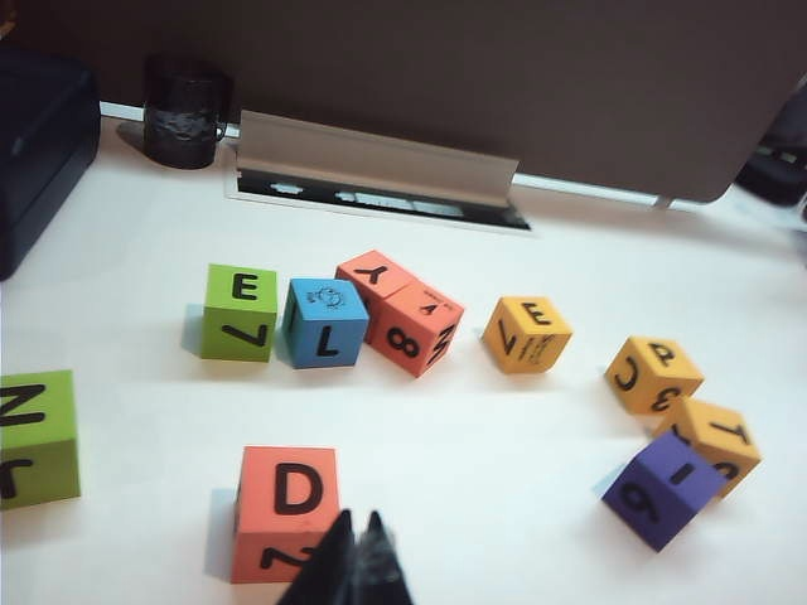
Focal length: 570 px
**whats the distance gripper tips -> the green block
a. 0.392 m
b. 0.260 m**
b

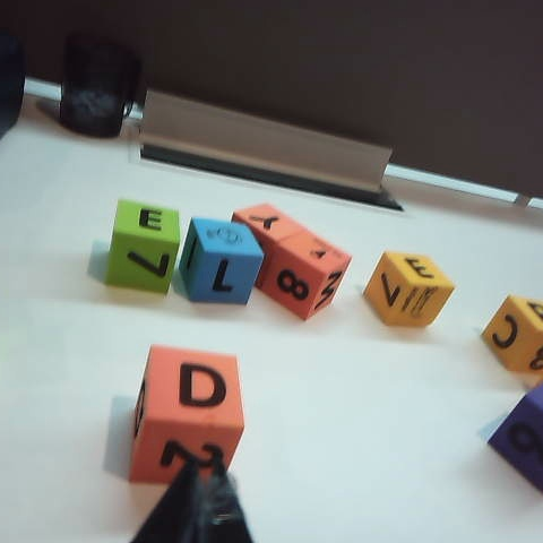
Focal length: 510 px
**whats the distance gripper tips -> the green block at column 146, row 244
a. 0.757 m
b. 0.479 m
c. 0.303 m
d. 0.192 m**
c

